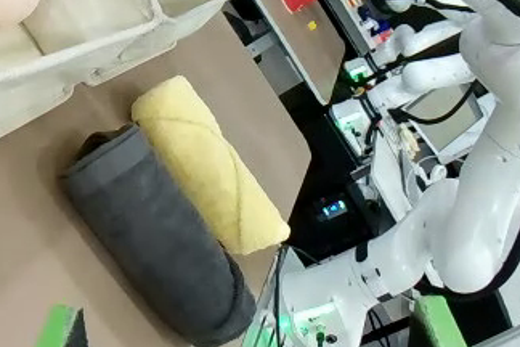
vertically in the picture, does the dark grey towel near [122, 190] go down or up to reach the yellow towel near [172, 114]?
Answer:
up
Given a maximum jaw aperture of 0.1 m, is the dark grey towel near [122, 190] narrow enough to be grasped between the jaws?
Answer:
yes
